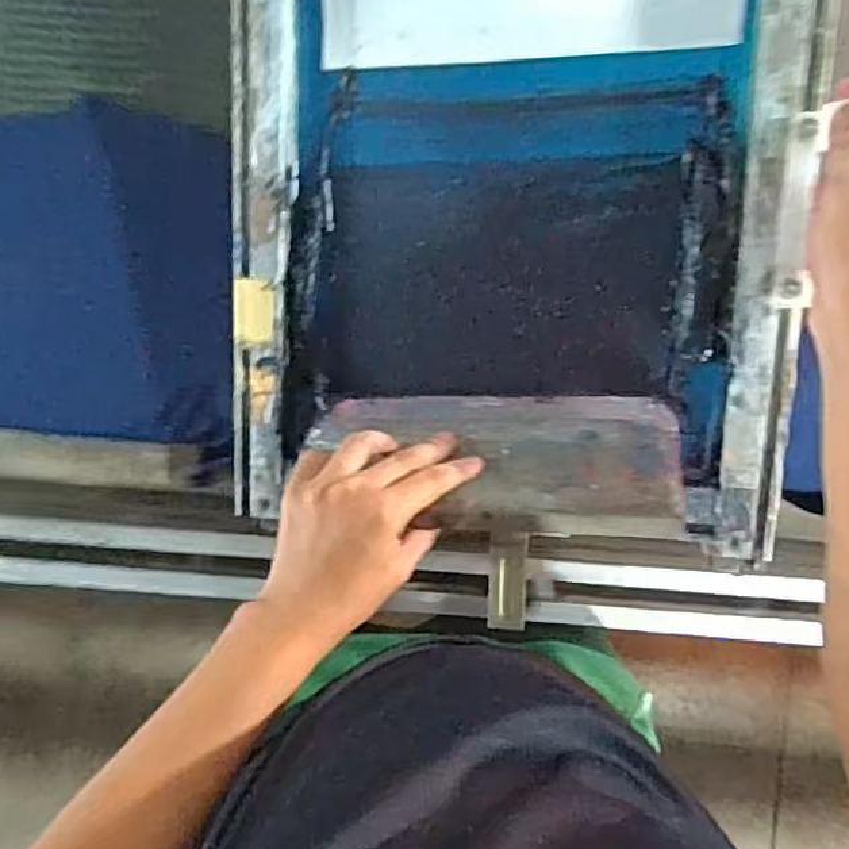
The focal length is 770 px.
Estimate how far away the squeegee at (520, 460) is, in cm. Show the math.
Edges: (304, 446), (680, 446)
True size ≈ 26.0 cm
Size in the image = 680 - 304 = 376 px
Depth = focal length * true size / size in the image = 770 * 26.0 / 376 = 53.2 cm
